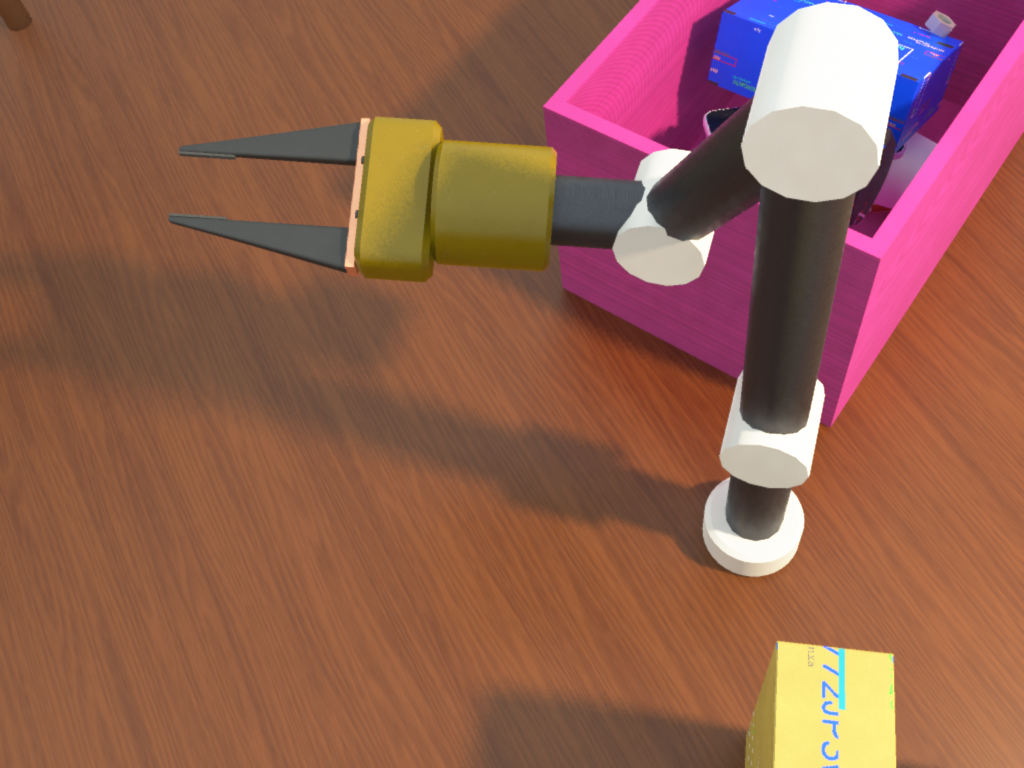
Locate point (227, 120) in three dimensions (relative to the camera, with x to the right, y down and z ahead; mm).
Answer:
(-291, -270, 1126)

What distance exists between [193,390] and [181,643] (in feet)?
0.747

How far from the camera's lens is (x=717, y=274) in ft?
2.663

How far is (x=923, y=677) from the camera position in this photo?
2.524ft

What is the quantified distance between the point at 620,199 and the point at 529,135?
1.503 ft

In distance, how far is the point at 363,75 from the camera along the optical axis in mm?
1140

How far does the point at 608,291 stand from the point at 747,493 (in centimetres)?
25.6

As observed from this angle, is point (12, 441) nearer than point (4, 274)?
Yes

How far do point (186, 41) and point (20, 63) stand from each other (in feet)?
0.611

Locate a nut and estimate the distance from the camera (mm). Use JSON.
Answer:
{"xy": [940, 24], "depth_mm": 860}

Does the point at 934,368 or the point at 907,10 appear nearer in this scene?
the point at 934,368

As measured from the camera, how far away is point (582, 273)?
0.934 meters

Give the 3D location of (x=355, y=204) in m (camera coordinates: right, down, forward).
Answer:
(-0.092, -0.106, 0.650)

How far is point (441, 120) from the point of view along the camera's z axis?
1.095 m

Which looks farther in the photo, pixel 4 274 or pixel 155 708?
pixel 4 274

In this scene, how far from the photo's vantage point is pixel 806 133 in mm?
435

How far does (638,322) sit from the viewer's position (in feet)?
3.078

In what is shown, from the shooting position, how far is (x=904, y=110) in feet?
2.703
